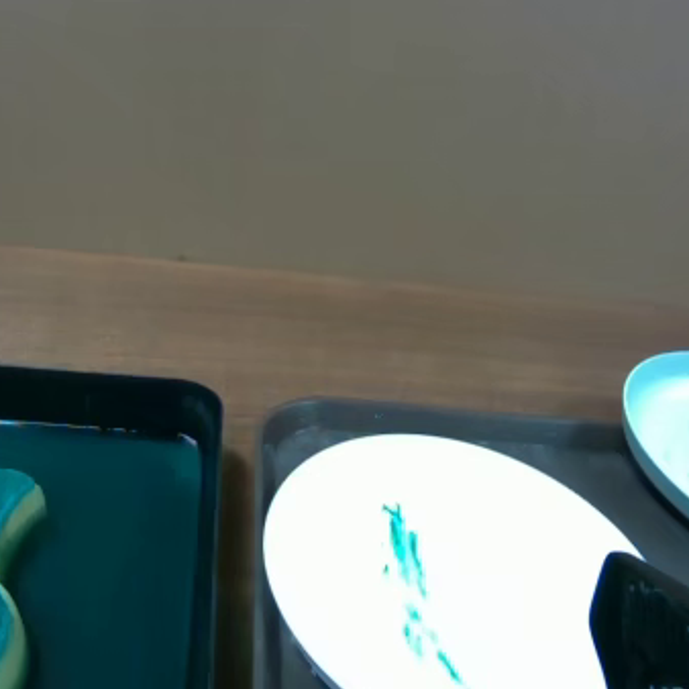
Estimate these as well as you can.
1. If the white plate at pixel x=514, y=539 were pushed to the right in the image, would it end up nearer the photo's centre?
no
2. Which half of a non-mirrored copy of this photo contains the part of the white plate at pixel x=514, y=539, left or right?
right
